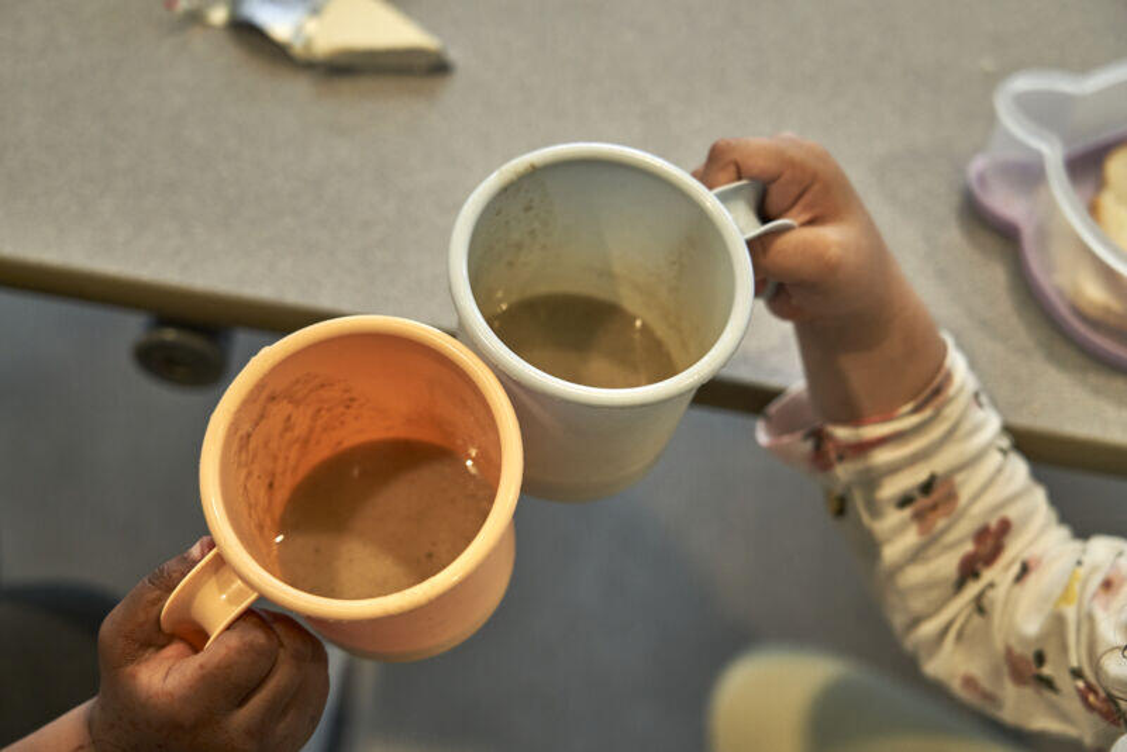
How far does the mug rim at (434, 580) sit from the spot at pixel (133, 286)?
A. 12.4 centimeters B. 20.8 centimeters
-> B
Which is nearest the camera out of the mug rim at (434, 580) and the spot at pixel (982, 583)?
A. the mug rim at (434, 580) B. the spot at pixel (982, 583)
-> A
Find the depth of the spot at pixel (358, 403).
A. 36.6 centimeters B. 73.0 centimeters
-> A
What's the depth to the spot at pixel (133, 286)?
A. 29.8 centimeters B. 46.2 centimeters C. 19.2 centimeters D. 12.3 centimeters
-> B
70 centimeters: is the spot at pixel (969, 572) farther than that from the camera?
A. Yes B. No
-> B
